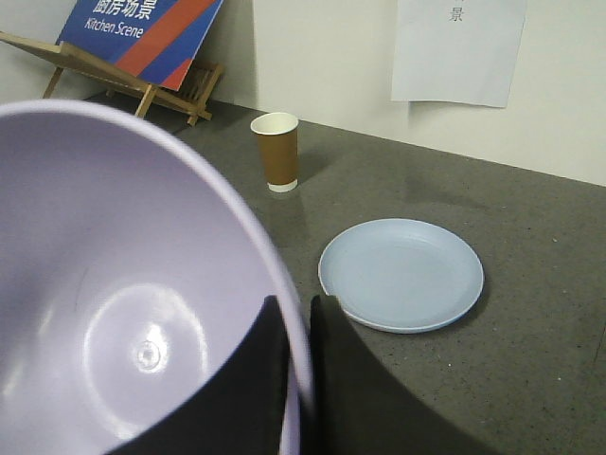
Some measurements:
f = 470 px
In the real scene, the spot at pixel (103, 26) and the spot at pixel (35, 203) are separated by 1.206 metres, point to point.
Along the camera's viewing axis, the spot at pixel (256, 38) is 1.112 metres out.
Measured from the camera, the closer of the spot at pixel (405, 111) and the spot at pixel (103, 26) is the spot at pixel (405, 111).
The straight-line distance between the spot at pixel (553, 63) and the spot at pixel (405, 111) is 0.285 metres.
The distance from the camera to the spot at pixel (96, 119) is 0.123 metres.
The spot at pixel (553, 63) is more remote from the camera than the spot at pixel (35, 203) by 0.607 metres.
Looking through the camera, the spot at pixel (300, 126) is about 1.126 metres away.
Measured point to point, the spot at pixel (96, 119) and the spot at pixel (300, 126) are 1.021 metres apart.
